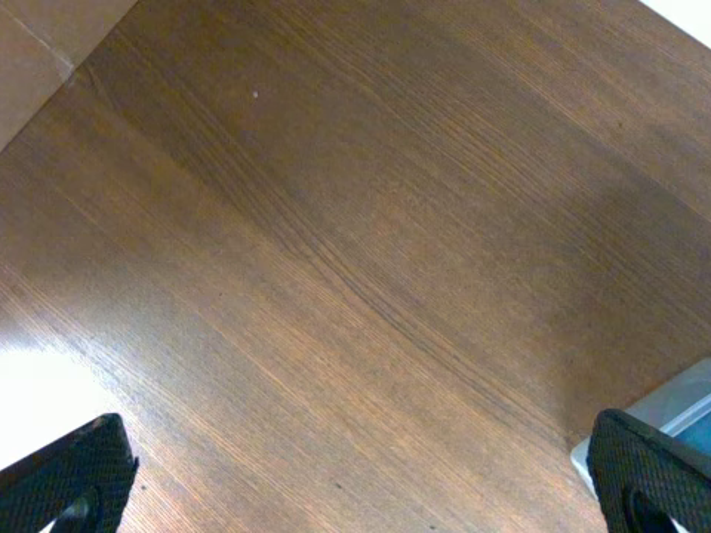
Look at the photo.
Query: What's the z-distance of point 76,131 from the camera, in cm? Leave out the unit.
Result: 49.4
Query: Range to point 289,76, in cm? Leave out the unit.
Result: 49.1
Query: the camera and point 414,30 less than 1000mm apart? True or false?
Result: true
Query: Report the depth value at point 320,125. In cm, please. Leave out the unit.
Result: 48.2
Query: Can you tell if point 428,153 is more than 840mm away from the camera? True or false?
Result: false
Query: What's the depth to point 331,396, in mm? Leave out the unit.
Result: 445
